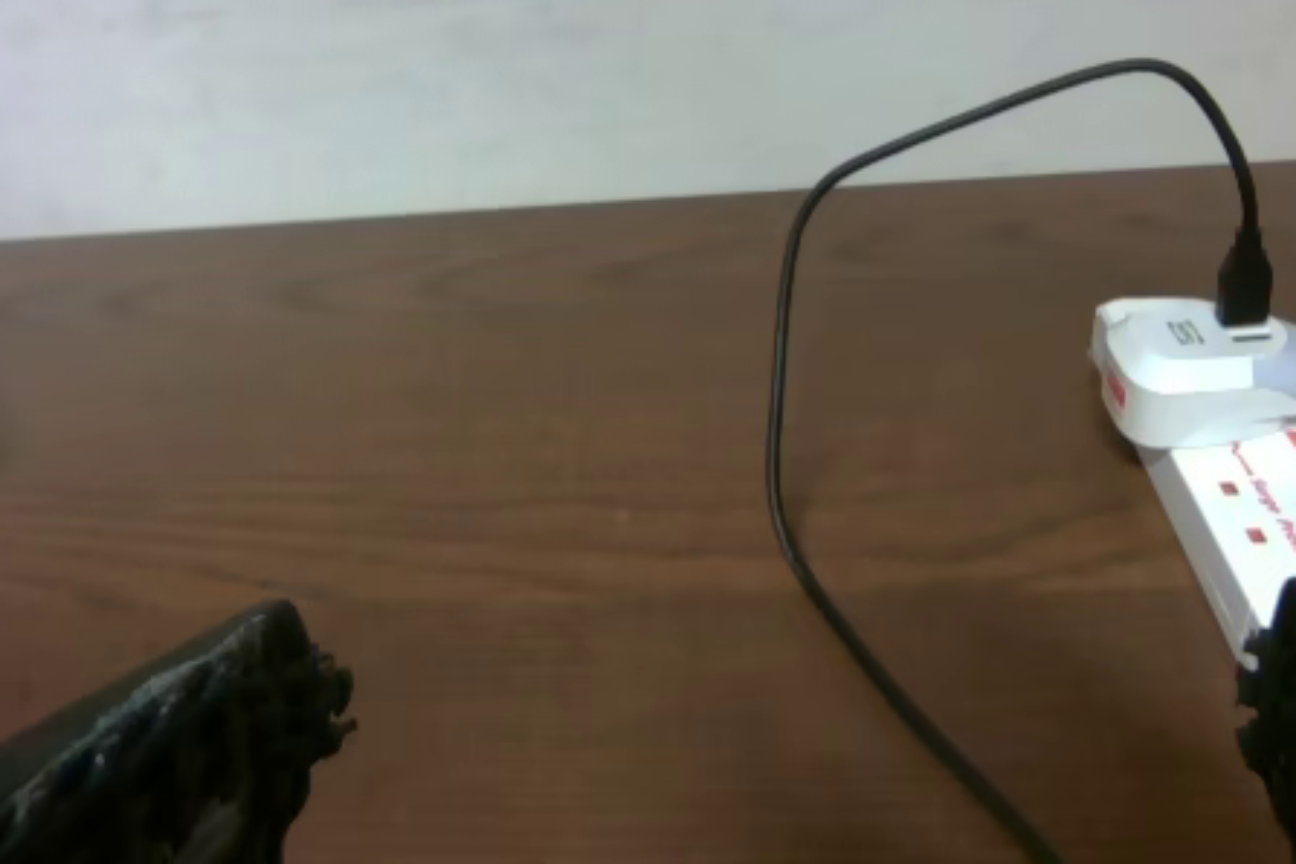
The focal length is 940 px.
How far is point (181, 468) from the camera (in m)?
0.412
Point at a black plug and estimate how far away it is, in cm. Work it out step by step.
Pixel: (1245, 282)
Edge pixels: (1241, 324), (1250, 229)
Apparent size = sqrt((1250 - 1241)**2 + (324 - 229)**2) = 95 px
True size ~ 3.3 cm
Distance = focal length * true size / apparent size = 940 * 3.3 / 95 = 32.7 cm
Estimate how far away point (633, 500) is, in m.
0.366
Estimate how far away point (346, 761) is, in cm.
27.8
